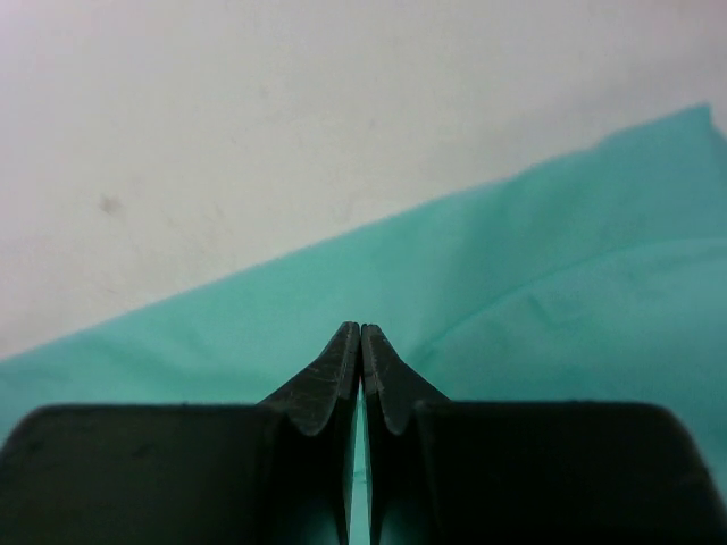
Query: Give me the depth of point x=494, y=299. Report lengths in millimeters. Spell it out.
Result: Two hundred thirty-seven millimetres.
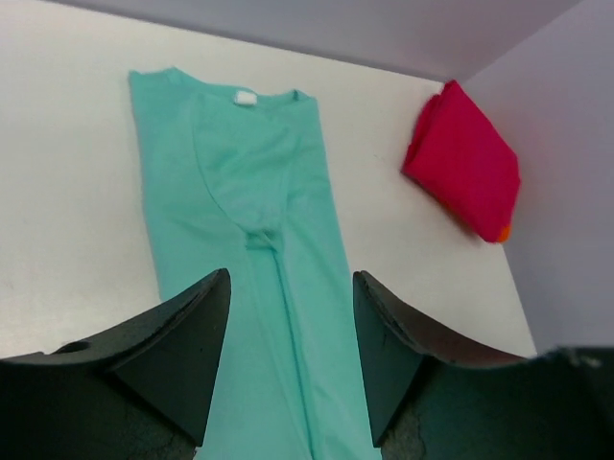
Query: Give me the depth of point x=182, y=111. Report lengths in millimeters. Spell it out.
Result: Four hundred thirty-two millimetres.
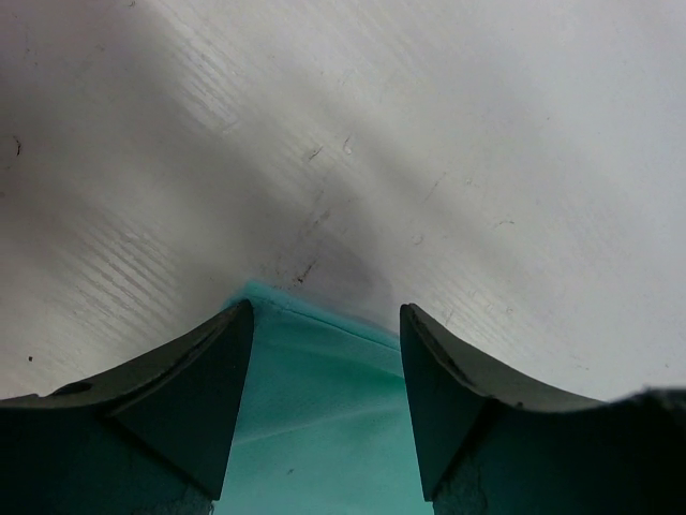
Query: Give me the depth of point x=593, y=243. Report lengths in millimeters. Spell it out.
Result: One hundred eighty-two millimetres.
